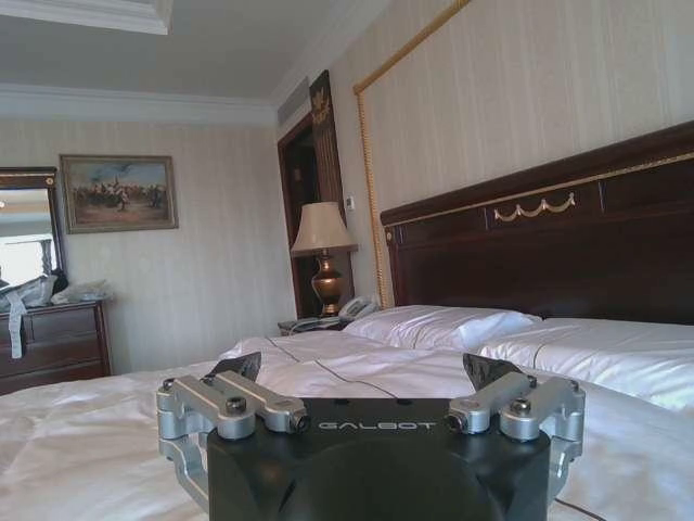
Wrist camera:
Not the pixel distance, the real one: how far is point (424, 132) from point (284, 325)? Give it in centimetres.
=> approx. 137.5 cm
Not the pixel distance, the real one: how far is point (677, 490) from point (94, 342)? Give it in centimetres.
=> approx. 314.9 cm
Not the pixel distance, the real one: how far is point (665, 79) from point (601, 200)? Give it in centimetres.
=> approx. 35.1 cm
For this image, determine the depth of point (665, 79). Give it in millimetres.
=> approx. 1154 mm
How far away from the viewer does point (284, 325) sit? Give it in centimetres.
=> approx. 261.2 cm
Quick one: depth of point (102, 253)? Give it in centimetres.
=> approx. 330.8 cm
